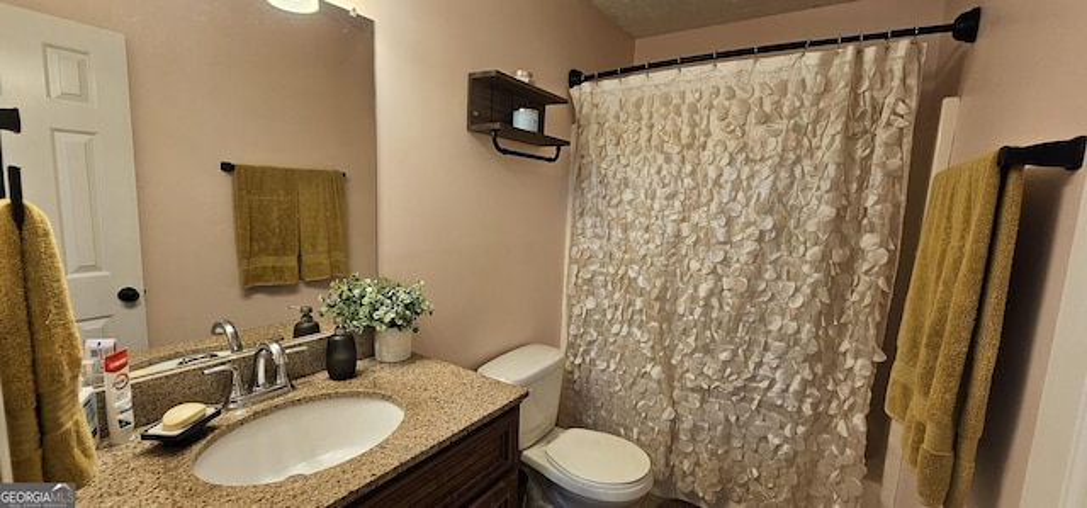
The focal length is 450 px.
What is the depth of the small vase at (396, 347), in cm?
141.8
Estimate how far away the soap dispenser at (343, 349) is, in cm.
128.0
